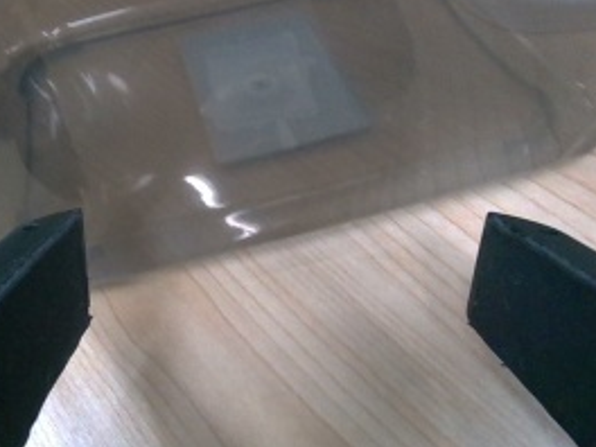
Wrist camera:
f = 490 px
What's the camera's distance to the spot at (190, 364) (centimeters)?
Around 11.8 centimeters
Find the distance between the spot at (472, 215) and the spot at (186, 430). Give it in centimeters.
Around 9.6 centimeters
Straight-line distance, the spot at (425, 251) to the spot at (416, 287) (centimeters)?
Around 1.2 centimeters
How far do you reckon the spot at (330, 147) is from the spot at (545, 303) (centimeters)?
Around 9.0 centimeters
